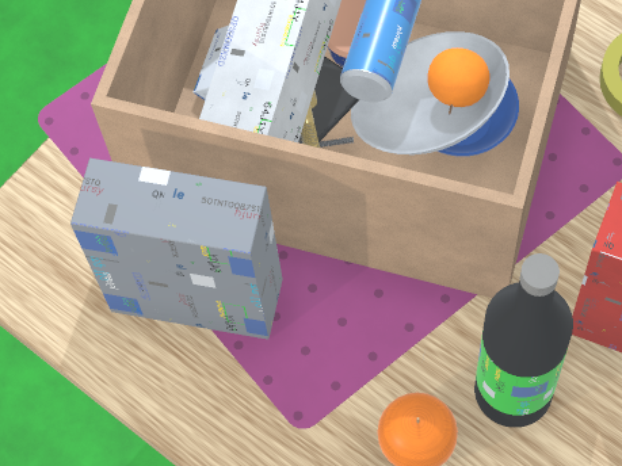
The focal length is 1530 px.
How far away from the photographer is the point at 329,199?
142.2cm

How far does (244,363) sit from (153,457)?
0.715 meters

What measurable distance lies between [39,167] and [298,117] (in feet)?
1.019

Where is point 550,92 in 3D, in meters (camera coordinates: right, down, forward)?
(0.215, -0.126, 1.365)

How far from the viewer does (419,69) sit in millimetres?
1583

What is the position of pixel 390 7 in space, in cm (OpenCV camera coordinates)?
(7.9, -22.2, 150.0)

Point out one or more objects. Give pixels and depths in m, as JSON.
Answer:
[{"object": "box", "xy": [180, 247], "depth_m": 1.338}, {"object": "bowl", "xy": [418, 106], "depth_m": 1.560}]

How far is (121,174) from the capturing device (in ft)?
4.452

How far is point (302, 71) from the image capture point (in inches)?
57.32

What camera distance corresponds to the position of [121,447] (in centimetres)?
218.7

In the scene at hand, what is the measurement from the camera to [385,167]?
4.406 ft

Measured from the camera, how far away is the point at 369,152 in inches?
62.71

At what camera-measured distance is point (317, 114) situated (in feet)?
5.079
